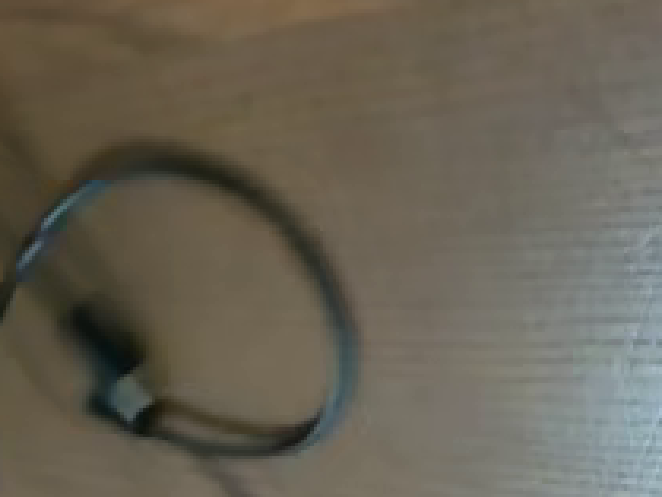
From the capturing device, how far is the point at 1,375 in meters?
0.409

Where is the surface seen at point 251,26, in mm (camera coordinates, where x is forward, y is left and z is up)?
(280, 19, 58)

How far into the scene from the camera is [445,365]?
27.7cm

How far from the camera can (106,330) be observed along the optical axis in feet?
1.187

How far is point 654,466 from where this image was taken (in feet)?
0.807

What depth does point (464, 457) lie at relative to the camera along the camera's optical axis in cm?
28.3

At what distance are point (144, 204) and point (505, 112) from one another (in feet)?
0.433

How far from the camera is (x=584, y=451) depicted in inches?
10.13

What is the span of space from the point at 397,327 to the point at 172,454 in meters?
0.117

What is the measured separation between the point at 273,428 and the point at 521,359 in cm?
9.8

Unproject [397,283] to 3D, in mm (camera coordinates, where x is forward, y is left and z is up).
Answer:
(278, -19, -9)

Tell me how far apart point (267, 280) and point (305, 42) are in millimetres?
73

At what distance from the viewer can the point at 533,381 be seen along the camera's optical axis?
0.261 m

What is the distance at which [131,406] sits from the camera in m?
0.368

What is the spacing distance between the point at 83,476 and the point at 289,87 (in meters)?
0.194

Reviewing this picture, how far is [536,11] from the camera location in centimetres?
22.8

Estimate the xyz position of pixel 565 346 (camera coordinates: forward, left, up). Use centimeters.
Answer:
(25.1, -5.9, -2.5)

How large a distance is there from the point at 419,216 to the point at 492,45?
50 millimetres
